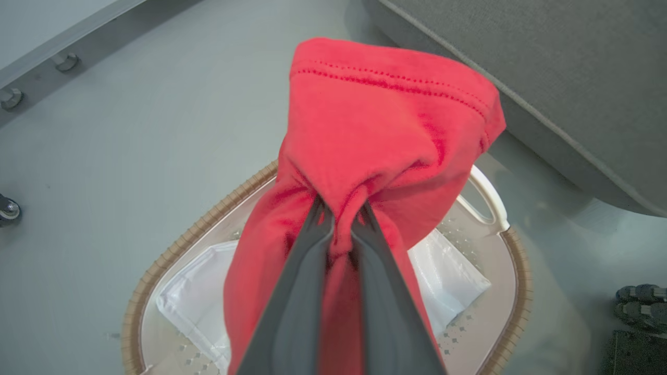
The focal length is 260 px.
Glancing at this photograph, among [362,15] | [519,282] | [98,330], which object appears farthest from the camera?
[362,15]

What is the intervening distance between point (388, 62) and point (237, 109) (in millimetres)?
348

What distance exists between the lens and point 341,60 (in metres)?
0.11

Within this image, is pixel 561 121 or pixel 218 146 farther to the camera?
pixel 218 146

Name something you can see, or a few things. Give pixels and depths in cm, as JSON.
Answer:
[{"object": "white liner", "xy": [197, 297], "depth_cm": 22.0}, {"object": "basket", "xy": [495, 271], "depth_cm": 22.9}]

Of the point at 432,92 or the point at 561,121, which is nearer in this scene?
the point at 432,92

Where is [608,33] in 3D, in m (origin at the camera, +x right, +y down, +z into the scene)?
(0.235, -0.125, 0.200)

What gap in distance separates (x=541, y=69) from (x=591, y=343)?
1.252 ft

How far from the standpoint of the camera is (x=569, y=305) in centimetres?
34.2

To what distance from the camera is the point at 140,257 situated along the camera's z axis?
327mm

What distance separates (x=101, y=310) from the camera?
0.30 metres

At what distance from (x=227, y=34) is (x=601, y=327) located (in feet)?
2.46

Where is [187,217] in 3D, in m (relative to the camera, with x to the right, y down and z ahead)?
(-0.201, 0.053, 0.346)

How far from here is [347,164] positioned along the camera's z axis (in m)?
0.09

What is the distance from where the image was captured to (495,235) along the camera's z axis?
223 millimetres

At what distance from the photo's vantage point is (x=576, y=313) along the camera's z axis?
1.111 ft

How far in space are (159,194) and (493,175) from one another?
19.68 inches

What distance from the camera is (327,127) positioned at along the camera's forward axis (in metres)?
0.10
